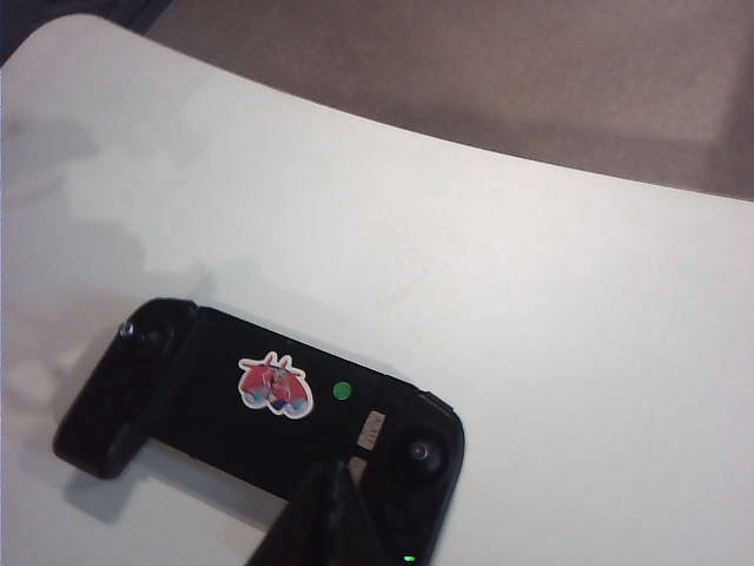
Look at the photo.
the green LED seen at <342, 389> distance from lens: 30 cm
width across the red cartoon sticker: 4 cm
